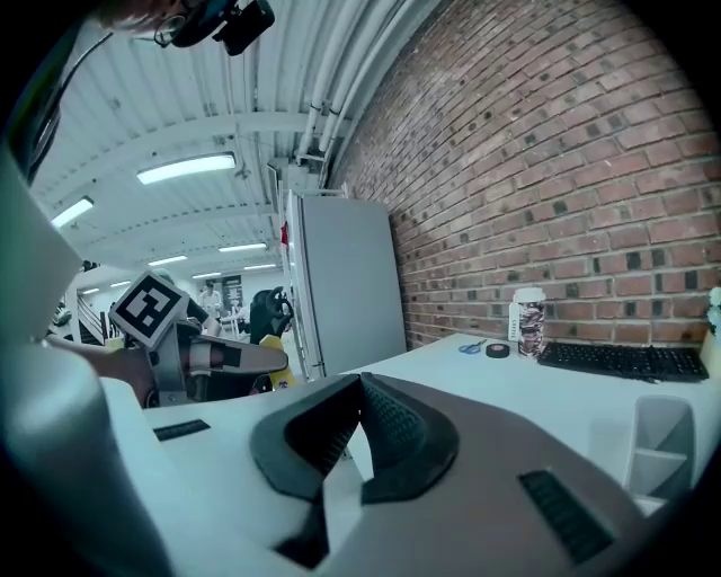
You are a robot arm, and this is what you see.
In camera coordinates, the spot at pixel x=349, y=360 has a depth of 78 cm.
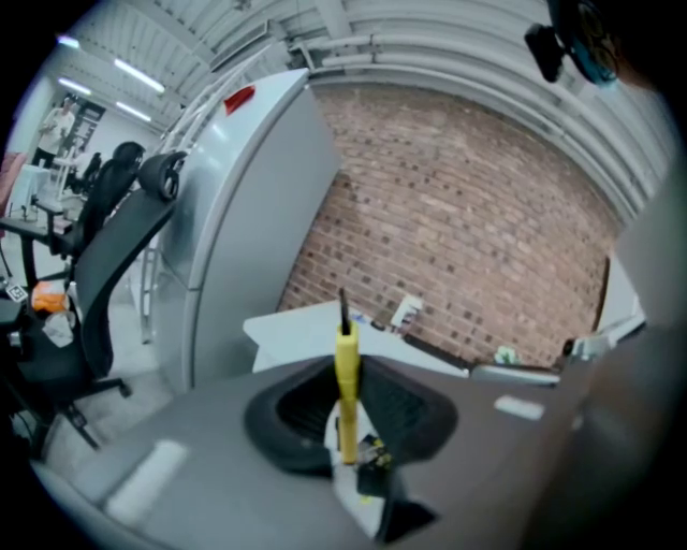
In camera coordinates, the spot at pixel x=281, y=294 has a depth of 96 cm.
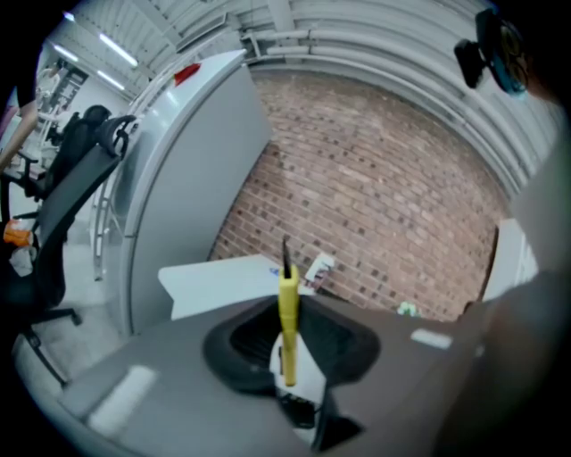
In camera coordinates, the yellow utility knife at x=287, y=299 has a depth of 9 cm.
